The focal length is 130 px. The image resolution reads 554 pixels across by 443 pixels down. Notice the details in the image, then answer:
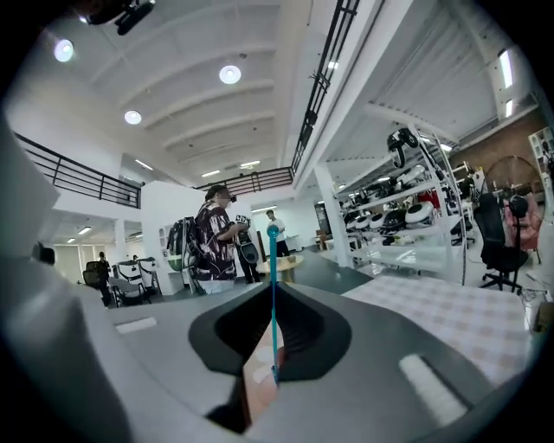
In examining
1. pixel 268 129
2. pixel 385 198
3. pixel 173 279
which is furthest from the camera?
pixel 268 129

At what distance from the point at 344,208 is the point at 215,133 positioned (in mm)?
6370

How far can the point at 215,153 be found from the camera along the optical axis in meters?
6.504

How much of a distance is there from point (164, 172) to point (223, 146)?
10.987 feet

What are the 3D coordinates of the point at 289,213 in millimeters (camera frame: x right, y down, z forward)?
(583, -292, 6130)

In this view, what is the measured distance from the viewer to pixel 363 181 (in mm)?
1813

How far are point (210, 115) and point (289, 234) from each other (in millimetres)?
6271

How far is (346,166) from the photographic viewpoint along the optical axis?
12.280 feet

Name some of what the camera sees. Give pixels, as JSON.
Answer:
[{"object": "thin blue star stick", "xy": [273, 285]}]

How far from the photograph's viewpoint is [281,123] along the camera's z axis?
4.736 m

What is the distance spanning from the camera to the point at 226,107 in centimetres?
409.8

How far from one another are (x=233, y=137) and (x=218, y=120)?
48.09 inches

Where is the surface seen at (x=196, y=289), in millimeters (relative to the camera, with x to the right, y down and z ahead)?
(-2124, 1856, 2903)

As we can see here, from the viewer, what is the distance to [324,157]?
8.185 ft

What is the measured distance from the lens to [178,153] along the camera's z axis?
18.192 feet

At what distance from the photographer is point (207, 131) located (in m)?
4.916

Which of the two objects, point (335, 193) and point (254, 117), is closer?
point (335, 193)

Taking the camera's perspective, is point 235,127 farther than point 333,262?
Yes
